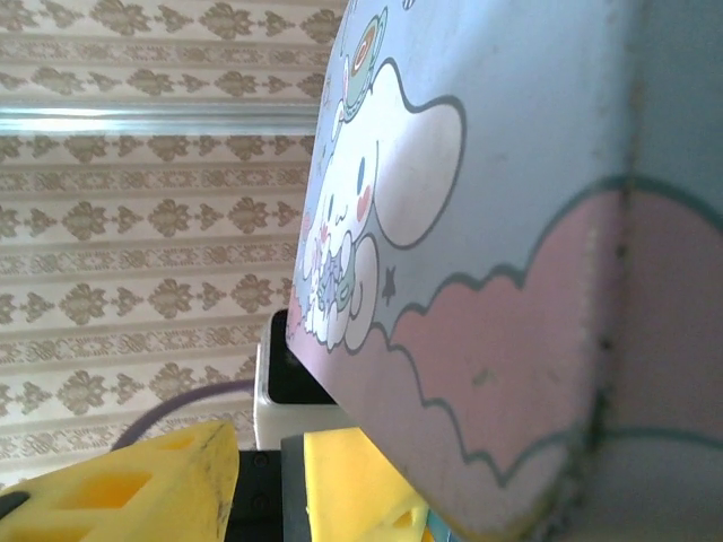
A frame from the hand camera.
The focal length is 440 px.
What is the Euclidean distance between the spot at pixel [171, 107] and the spot at pixel [185, 54] in centimetres? Use a full sentence. -> The distance from the spot at pixel [171, 107] to the spot at pixel [185, 54] is 13.8 cm.
Measure the straight-line distance from the spot at pixel [199, 408] to the spot at pixel [221, 277]. (in centimetres) Use a full sentence. -> A straight line from the spot at pixel [199, 408] to the spot at pixel [221, 277] would be 22.0 cm long.
Distance, the spot at pixel [139, 225] to the spot at pixel [224, 43] in centimetres? Use a full sentence. -> The straight-line distance between the spot at pixel [139, 225] and the spot at pixel [224, 43] is 33.3 cm.
Depth estimate for the spot at pixel [25, 384], please. (in centimetres) Use a full sentence. -> Relative to the camera, the spot at pixel [25, 384] sits at a depth of 67.8 cm.
